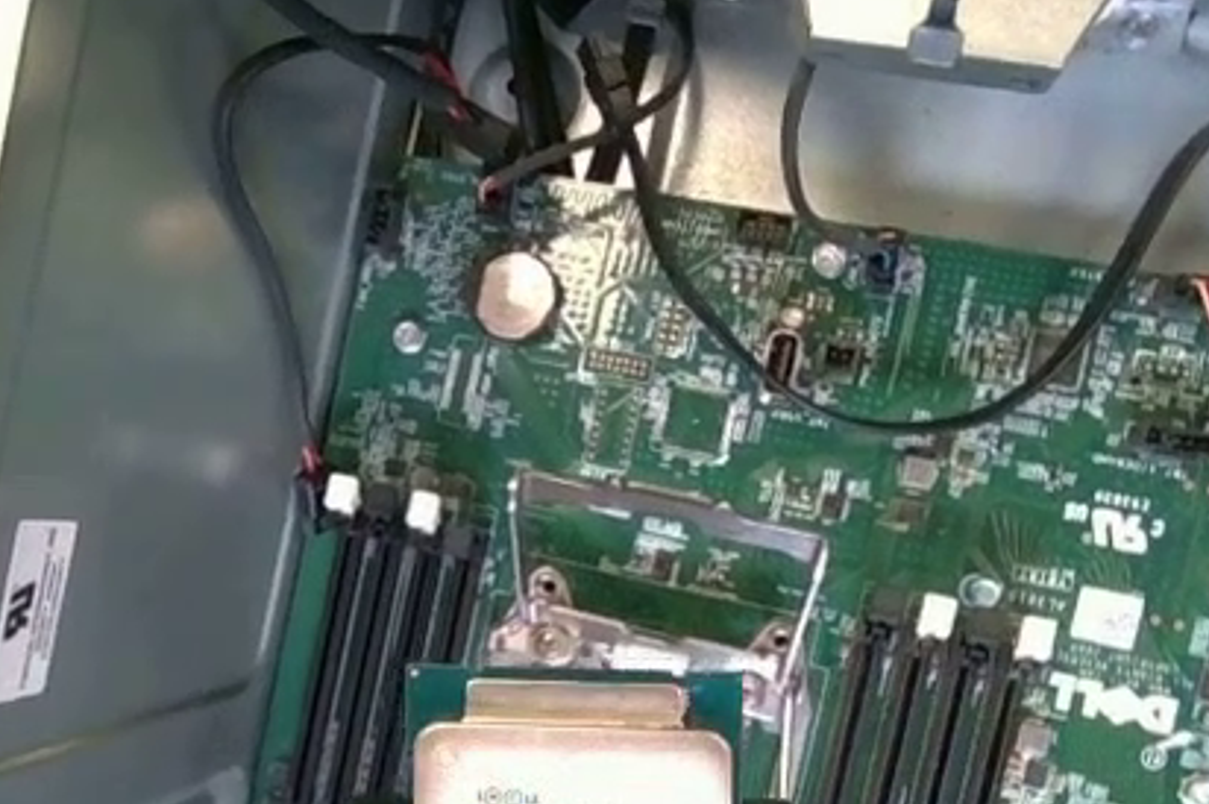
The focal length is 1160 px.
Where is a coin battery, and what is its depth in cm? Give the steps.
Pixel: (520, 286)
Endpoints: (470, 297), (559, 297)
Span in pixels = 559 - 470 = 89 px
Actual span ≈ 2.1 cm
Distance = focal length * actual span / span in pixels = 1160 * 2.1 / 89 = 27.4 cm
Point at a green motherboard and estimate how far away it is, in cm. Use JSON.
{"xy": [1072, 397], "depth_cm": 25.5}
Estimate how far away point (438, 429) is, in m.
0.29
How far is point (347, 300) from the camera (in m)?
0.29
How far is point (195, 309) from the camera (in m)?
0.22
